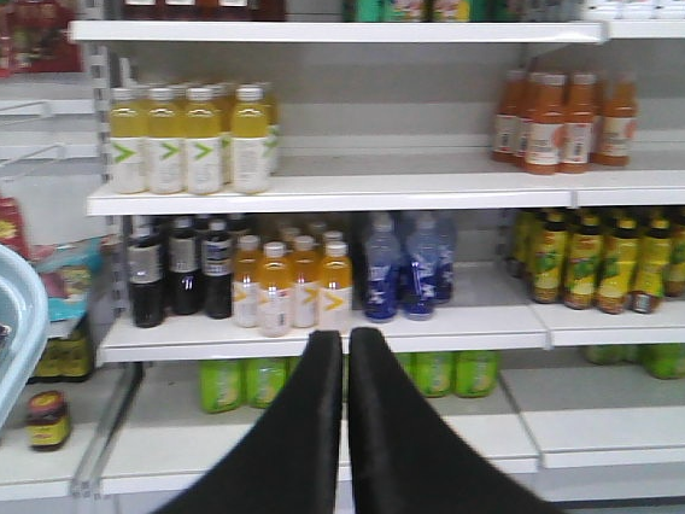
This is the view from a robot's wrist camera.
Q: the depth at pixel (349,111) in m?
A: 1.33 m
Q: How far into the scene is pixel (221,1), counting from the camera in m?
A: 0.99 m
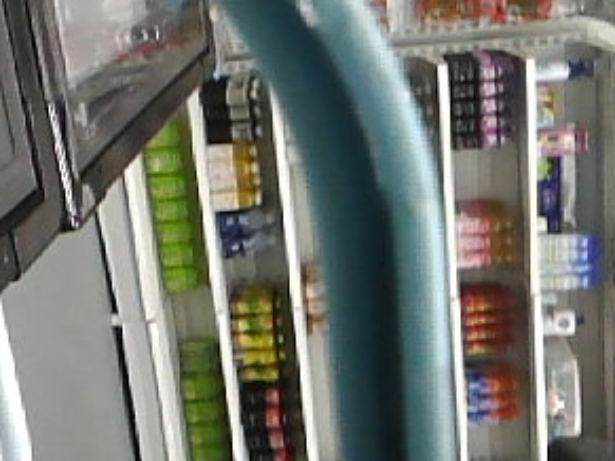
Q: the depth at pixel (313,138) in m?
A: 0.09 m
Q: How far into the scene is pixel (7,407), counting from the camera in m?
A: 0.27 m
